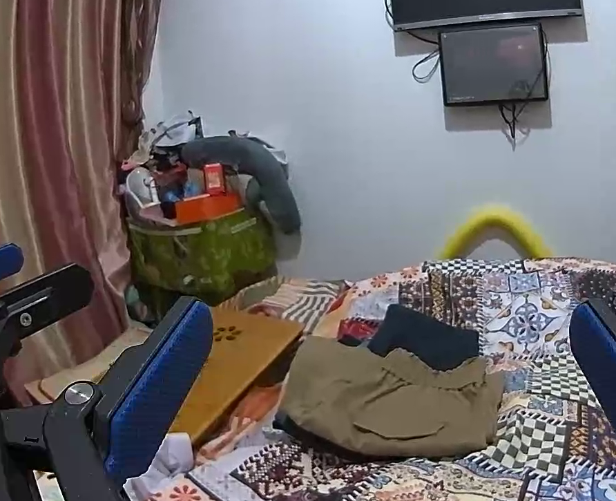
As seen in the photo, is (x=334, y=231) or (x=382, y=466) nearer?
(x=382, y=466)

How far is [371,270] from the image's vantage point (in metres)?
1.877

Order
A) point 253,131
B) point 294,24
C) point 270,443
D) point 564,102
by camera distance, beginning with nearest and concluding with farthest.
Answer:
1. point 270,443
2. point 564,102
3. point 294,24
4. point 253,131

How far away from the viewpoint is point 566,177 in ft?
4.492

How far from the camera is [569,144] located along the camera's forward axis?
1.325m

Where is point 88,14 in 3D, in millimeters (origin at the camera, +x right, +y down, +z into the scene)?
(-1102, -1028, 1605)

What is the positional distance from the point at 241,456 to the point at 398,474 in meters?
0.242

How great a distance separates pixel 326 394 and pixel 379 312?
32.7 cm

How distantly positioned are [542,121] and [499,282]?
847mm

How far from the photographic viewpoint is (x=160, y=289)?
6.190 ft

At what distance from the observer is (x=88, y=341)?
1.628 m

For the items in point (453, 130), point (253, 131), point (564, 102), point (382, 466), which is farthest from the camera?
point (253, 131)

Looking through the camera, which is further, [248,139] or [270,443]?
[248,139]

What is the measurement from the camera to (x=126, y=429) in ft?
0.272

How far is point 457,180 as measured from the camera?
1578 mm

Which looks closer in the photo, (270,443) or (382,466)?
(382,466)

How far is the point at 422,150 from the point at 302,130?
54.0 cm

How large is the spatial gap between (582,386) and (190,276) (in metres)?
1.528

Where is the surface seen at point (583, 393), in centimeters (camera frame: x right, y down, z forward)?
(38.1, 22.5, 50.2)

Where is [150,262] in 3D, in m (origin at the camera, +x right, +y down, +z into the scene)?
(-0.719, 0.074, 1.857)

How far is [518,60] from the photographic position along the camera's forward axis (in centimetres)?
125.7

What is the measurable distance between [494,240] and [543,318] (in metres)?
0.888

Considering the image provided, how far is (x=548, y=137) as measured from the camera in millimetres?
1356
